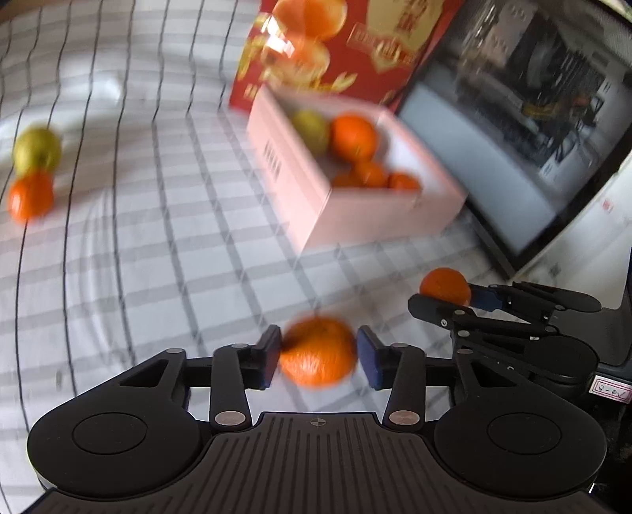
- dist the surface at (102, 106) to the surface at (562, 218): 56.0 centimeters
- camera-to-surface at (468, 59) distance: 36.2 centimeters
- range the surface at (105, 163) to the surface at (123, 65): 13.1 centimeters
